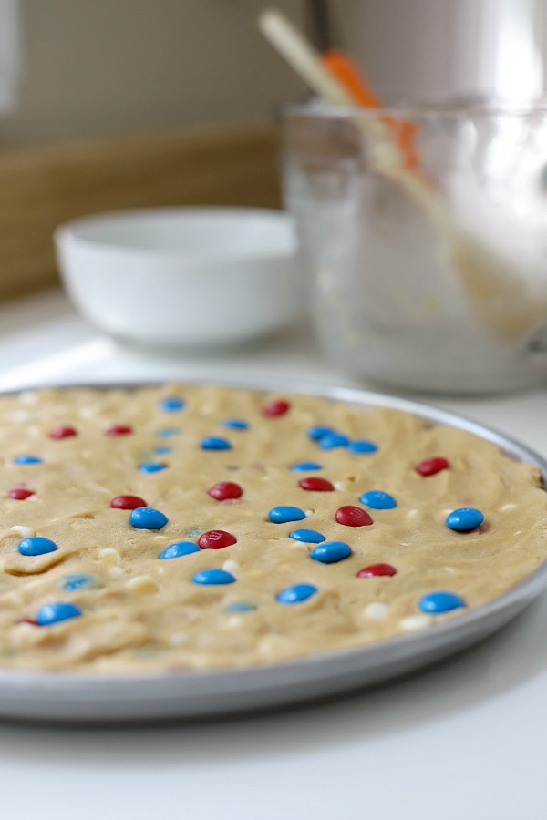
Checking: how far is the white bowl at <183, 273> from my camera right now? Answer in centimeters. 95 cm
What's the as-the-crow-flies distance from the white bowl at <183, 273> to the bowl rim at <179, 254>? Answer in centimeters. 13 cm
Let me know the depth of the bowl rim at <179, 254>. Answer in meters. 1.08 m
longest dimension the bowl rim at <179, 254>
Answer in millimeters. 163 mm
